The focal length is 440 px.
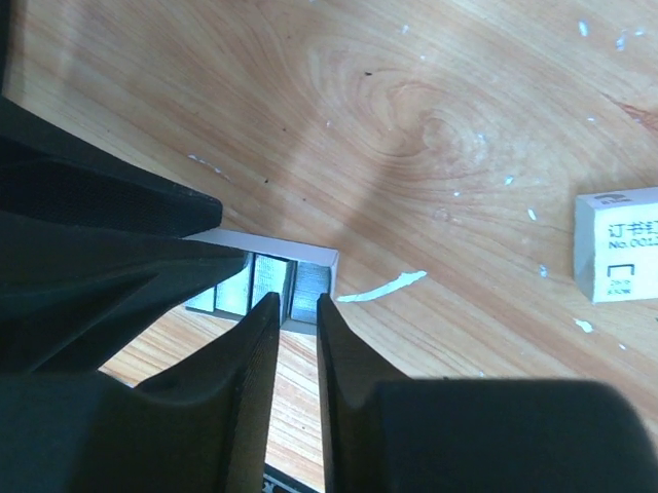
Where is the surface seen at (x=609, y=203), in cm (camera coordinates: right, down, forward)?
(8.0, -1.2, 12.7)

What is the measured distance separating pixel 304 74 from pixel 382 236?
0.06m

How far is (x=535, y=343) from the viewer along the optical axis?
0.534 ft

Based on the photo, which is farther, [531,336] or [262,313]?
[531,336]

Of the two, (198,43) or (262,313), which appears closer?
(262,313)

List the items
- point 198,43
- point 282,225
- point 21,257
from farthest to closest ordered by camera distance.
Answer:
1. point 282,225
2. point 198,43
3. point 21,257

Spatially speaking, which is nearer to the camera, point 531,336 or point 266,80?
point 266,80

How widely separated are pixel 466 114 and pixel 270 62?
63 millimetres

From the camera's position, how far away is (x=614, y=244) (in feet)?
0.42

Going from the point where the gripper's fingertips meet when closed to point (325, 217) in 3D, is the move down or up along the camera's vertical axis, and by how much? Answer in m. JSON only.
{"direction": "up", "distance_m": 0.029}

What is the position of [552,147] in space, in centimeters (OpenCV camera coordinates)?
(6.8, -3.0, 13.6)

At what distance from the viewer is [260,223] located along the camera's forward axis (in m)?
0.16

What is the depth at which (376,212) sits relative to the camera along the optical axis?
6.00 inches

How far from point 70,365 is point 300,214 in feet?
0.28

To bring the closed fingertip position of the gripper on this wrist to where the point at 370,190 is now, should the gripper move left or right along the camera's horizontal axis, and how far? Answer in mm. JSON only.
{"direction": "right", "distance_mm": 25}

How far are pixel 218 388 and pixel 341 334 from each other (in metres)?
0.04

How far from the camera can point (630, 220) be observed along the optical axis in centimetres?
12.5

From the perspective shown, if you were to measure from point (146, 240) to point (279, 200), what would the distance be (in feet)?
0.18

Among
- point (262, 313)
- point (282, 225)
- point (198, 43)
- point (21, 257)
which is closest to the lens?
point (21, 257)

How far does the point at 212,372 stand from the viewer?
0.08 metres

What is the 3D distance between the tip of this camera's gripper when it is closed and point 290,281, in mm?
10

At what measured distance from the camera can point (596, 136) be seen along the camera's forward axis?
13.3 cm

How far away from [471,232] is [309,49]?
0.08 metres

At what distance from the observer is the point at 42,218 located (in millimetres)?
109

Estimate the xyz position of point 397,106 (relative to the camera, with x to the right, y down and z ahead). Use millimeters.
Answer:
(21, -44, 138)

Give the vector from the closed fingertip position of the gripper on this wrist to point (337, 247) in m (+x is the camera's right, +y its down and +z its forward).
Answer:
(0.014, -0.018, 0.011)

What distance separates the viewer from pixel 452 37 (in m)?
0.13
